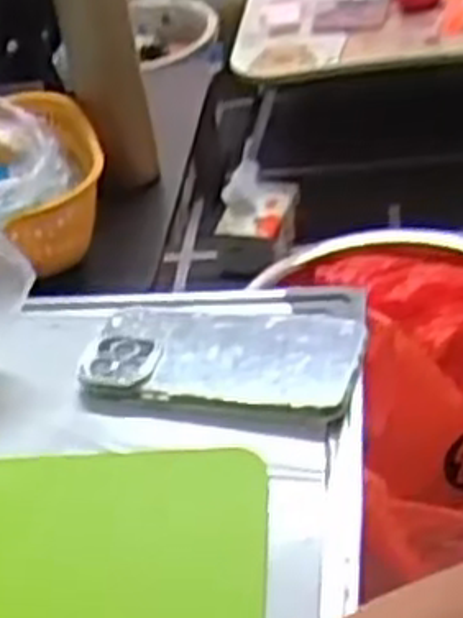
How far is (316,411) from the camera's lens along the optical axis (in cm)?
61.0

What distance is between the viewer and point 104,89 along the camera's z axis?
0.983 m

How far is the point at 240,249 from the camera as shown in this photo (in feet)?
5.117

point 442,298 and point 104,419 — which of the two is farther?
point 442,298

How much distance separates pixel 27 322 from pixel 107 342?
0.056 meters

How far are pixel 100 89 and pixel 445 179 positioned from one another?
820mm

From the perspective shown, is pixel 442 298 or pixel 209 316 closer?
pixel 209 316

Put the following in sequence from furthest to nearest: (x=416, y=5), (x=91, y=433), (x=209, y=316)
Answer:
1. (x=416, y=5)
2. (x=209, y=316)
3. (x=91, y=433)

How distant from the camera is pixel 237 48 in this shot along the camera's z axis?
1.598 meters

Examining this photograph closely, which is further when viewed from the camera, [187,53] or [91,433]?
[187,53]

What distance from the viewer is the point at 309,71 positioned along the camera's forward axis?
1.557 m

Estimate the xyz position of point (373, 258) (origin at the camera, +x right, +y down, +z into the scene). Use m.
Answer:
(0.171, -0.058, 1.374)

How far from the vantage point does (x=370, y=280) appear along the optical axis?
1339 mm

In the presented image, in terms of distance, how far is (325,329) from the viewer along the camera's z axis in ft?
2.150

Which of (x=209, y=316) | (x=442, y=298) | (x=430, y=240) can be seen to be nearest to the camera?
(x=209, y=316)

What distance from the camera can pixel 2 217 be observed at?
0.861 meters

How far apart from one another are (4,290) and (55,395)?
0.084 meters

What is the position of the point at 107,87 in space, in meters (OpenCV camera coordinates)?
(-0.108, -0.188, 0.984)

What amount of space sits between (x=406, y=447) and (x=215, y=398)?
48.4 cm

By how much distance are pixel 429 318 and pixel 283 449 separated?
66.6cm

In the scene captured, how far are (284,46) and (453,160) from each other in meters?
0.313

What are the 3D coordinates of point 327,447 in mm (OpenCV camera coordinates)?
(54, 77, 613)

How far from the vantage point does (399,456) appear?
3.524 feet
